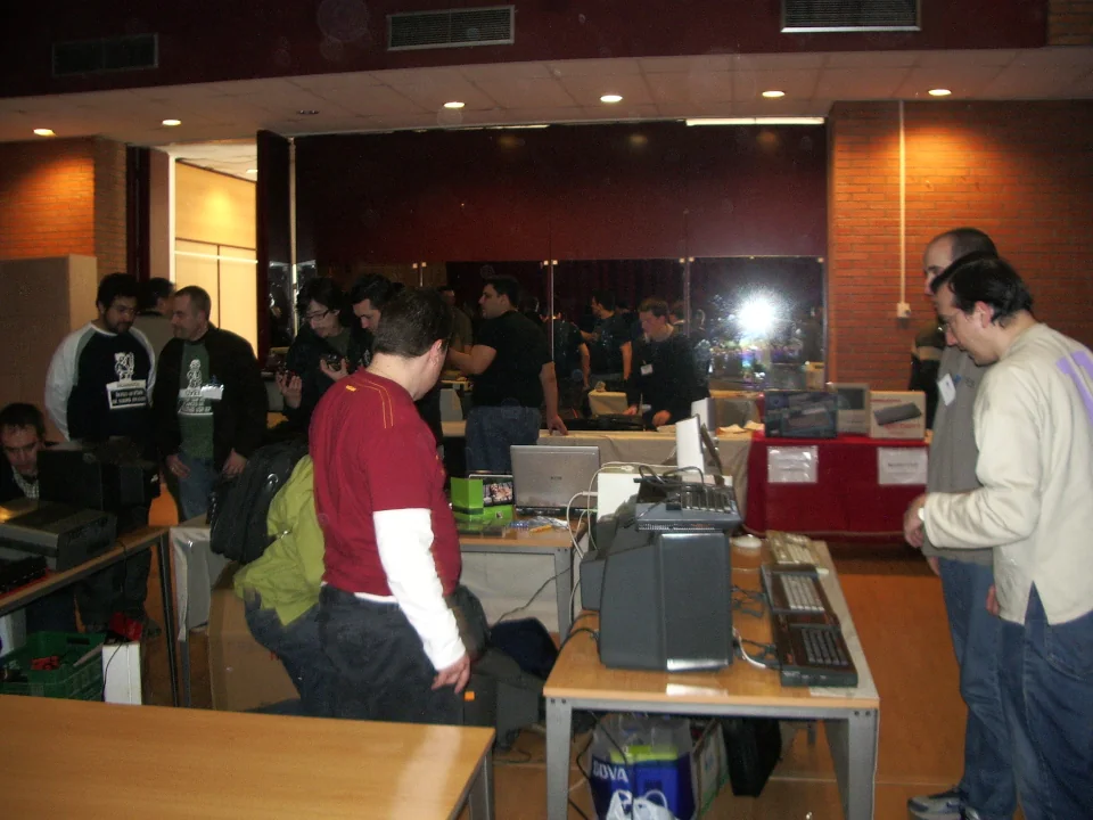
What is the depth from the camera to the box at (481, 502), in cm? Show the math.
Edges: (449, 499), (514, 499)
Real span across the line of sight ≈ 23.9 cm
Span in pixels = 514 - 449 = 65 px
Focal length ≈ 1110 px
Depth = focal length × real span / span in pixels = 1110 × 23.9 / 65 = 408.1 cm
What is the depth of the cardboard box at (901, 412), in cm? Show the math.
Edges: (869, 416), (925, 416)
Real span across the line of sight ≈ 34.4 cm
Span in pixels = 925 - 869 = 56 px
Depth = focal length × real span / span in pixels = 1110 × 34.4 / 56 = 681.9 cm
